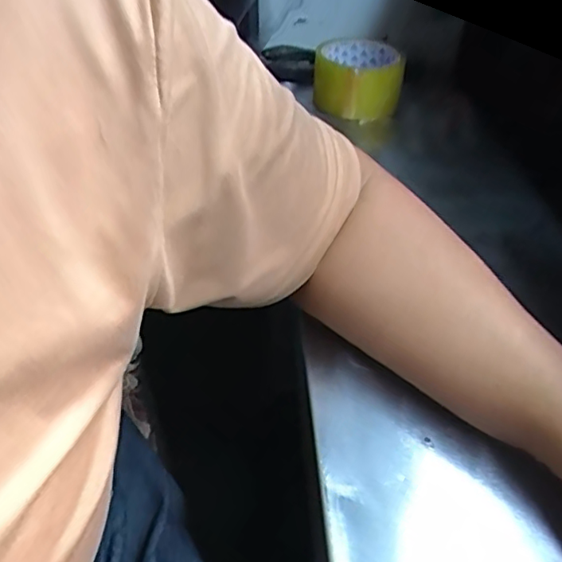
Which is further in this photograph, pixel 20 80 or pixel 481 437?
pixel 481 437

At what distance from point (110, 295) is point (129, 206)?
33mm

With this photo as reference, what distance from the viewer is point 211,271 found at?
0.275 m

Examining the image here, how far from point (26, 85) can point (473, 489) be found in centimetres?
27.1

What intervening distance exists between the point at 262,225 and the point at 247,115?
0.056m

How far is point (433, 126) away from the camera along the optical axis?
633 millimetres

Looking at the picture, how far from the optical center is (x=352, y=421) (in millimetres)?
321

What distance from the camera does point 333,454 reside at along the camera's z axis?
0.304 metres

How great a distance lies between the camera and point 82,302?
0.635 feet

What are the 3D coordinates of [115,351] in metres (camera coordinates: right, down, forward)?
(-0.064, 0.027, 0.216)

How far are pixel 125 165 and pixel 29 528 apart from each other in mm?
130

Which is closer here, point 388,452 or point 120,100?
point 120,100

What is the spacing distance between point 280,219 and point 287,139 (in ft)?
0.132

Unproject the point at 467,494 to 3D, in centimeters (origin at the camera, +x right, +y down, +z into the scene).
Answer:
(9.5, 10.9, 28.8)

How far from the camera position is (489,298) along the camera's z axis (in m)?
0.313

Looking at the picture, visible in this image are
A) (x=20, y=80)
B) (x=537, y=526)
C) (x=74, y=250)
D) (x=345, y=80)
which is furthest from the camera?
(x=345, y=80)

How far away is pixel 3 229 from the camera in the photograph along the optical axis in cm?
17.0

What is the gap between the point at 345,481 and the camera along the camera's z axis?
0.290 metres

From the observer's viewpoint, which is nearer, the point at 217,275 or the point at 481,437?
the point at 217,275

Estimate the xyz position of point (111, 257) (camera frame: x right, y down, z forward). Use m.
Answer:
(-0.061, -0.008, 0.201)

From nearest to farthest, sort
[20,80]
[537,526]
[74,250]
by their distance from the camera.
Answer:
[20,80] < [74,250] < [537,526]

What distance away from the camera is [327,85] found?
23.12 inches

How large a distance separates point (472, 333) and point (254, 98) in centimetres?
17.4
